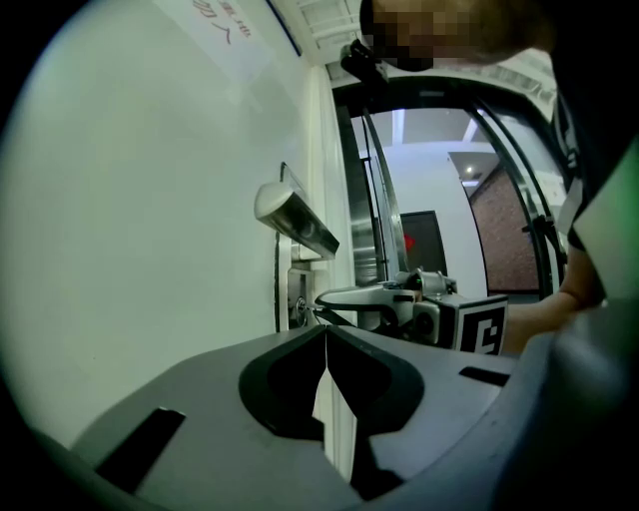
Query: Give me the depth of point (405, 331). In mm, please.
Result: About 134 millimetres from the camera.
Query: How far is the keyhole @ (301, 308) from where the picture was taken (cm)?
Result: 18.6 centimetres or so.
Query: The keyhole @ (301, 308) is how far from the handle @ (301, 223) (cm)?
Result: Estimated: 13.3 centimetres.
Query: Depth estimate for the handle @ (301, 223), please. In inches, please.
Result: About 3.4 inches from the camera.
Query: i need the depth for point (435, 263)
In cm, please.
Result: I'd estimate 196.0 centimetres.
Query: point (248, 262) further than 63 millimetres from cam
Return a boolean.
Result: True
